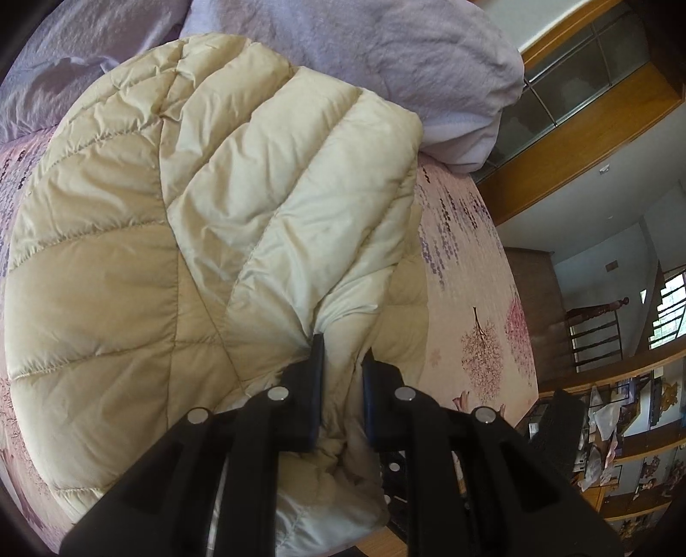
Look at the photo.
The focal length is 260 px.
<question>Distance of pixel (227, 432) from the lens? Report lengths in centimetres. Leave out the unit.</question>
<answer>6.3</answer>
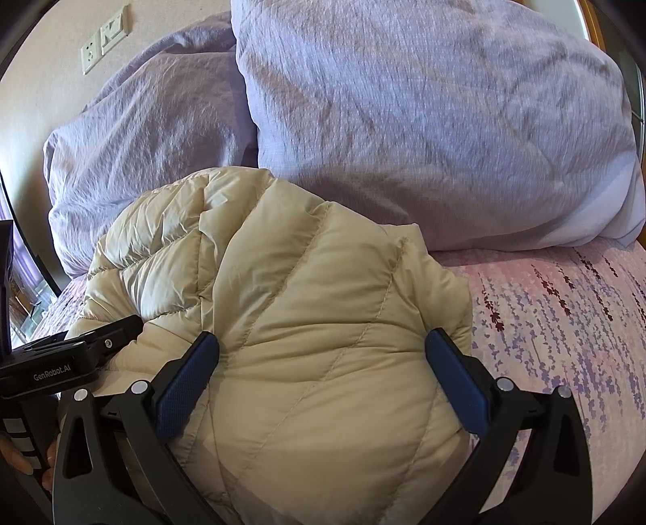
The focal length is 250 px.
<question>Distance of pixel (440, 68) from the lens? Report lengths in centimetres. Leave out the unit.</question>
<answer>14.2</answer>
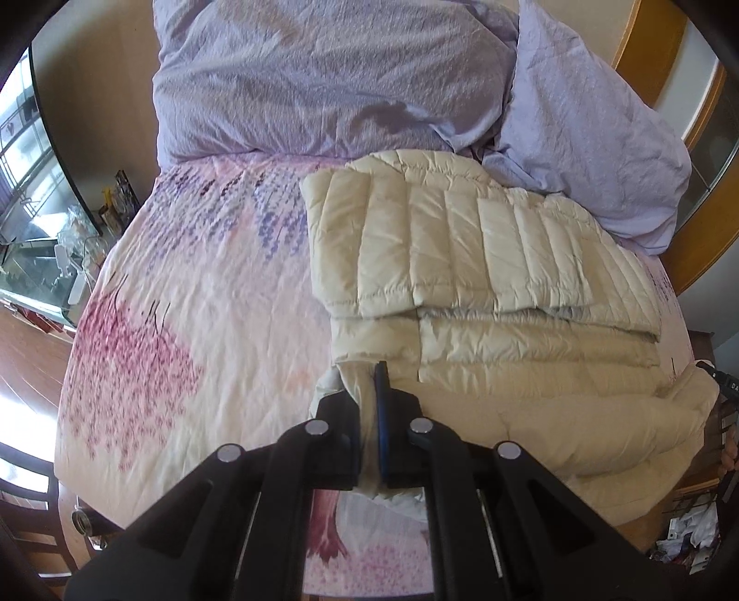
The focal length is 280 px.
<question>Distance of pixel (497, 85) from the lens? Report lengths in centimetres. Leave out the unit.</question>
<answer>30.0</answer>
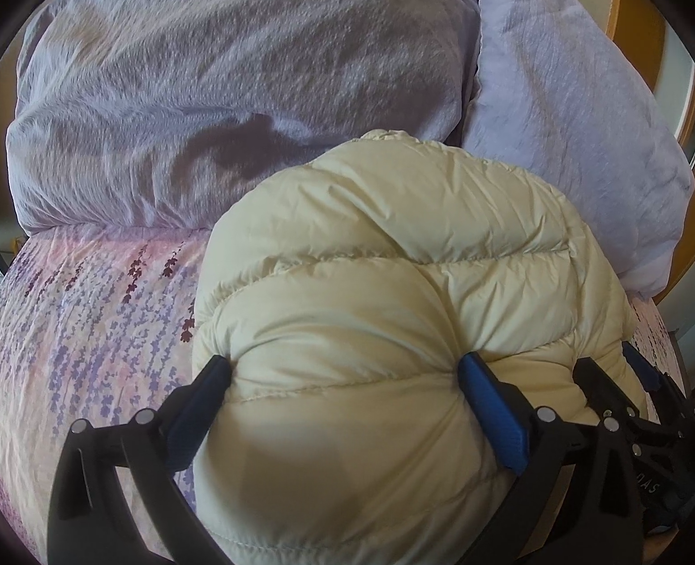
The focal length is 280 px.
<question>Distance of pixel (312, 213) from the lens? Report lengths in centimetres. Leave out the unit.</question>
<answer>8.7</answer>
